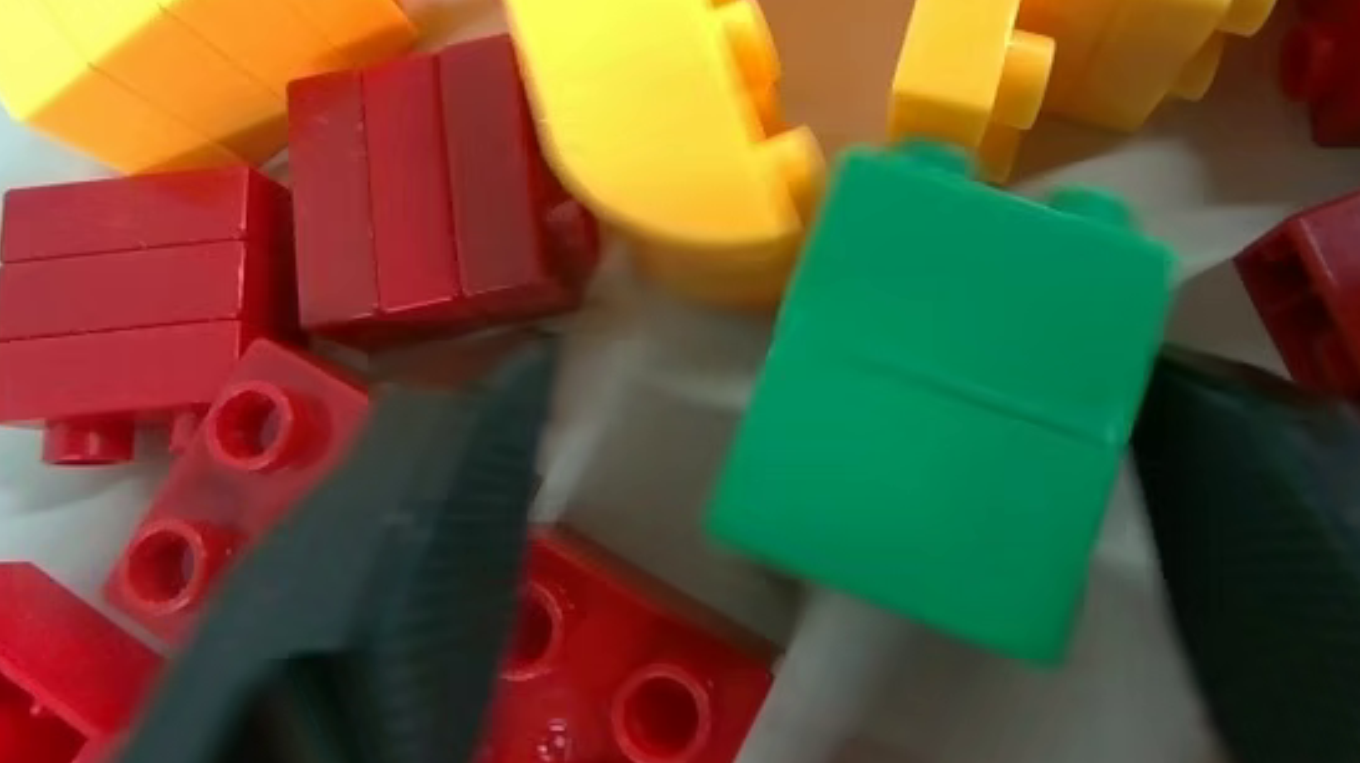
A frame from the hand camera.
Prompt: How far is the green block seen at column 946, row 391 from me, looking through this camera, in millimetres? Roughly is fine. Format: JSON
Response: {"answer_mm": 85}

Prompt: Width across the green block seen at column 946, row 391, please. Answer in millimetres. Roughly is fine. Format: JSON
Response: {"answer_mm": 31}

